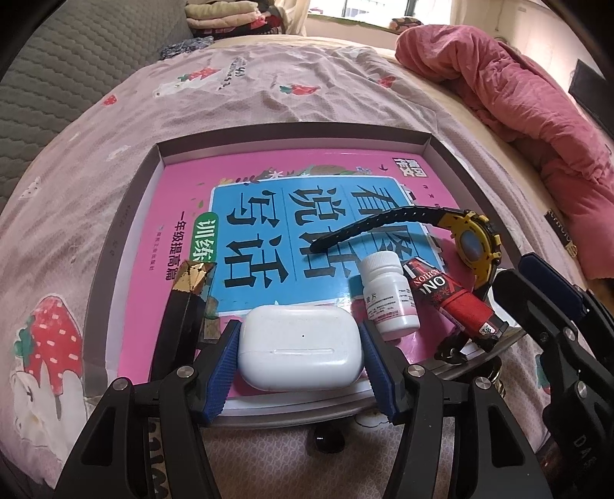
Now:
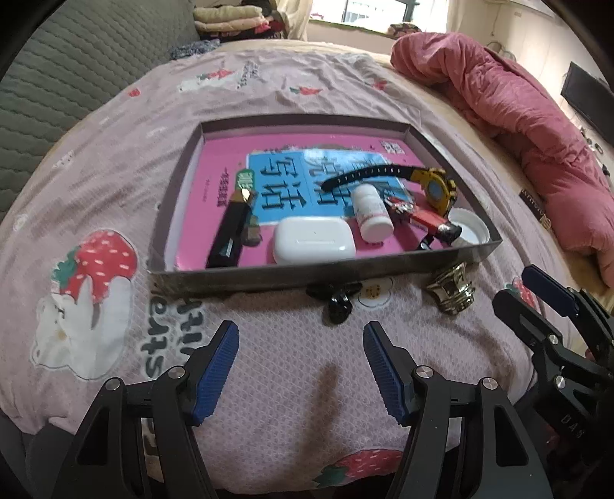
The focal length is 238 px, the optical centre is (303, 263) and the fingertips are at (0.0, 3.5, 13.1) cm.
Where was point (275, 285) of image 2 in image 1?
[240, 423]
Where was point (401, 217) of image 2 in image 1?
[426, 298]
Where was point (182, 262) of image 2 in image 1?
[126, 372]
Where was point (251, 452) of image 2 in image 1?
out of view
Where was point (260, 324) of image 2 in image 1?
[227, 455]
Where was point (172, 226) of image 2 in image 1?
[112, 315]
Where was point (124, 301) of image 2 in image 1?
[77, 404]
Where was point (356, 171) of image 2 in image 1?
[364, 220]
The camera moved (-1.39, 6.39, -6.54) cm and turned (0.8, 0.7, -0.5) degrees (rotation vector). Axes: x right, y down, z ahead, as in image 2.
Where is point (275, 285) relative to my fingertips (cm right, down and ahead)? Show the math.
Same point in image 1: (240, 423)
Lens distortion: too large to triangulate
Depth ≈ 15.9 cm
Right of the camera = (x - centre x) × depth / focal length = (275 - 303) × 15.9 / 238 = -1.9 cm
Down from the camera = (y - centre y) × depth / focal length = (285 - 263) × 15.9 / 238 = 1.5 cm
Offset = (right, down, depth) - fingertips = (-1.9, 1.5, 15.9) - (0.0, 3.5, 13.1) = (-1.9, -2.0, 2.8) cm
Would closing now pinch that exact spot? no
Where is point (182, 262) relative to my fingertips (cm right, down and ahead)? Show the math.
Same point in image 1: (126, 372)
Lens distortion: too large to triangulate
Depth ≈ 16.6 cm
Right of the camera ≈ -9.3 cm
Down from the camera ≈ -0.1 cm
Offset = (right, down, depth) - fingertips = (-9.3, -0.1, 16.6) - (0.0, 3.5, 13.1) = (-9.3, -3.6, 3.5) cm
Would closing now pinch that exact spot? no
